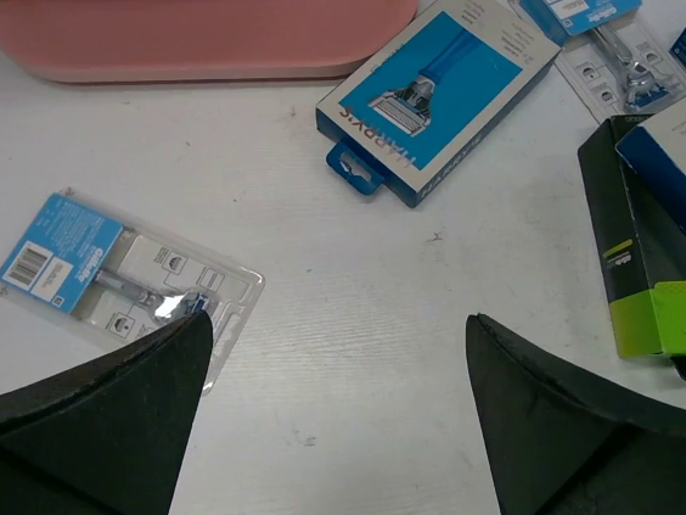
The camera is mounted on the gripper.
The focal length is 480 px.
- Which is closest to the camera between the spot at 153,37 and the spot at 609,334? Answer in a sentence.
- The closer one is the spot at 609,334.
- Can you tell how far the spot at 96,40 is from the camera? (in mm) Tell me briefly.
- Looks like 422 millimeters.
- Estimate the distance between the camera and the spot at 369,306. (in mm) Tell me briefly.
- Somewhere near 377 millimeters.
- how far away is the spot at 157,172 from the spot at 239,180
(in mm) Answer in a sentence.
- I get 71 millimeters.
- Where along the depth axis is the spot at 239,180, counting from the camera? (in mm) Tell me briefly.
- Close to 410 millimeters.
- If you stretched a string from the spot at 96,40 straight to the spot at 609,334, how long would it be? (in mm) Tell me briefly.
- Estimated: 495 millimeters.
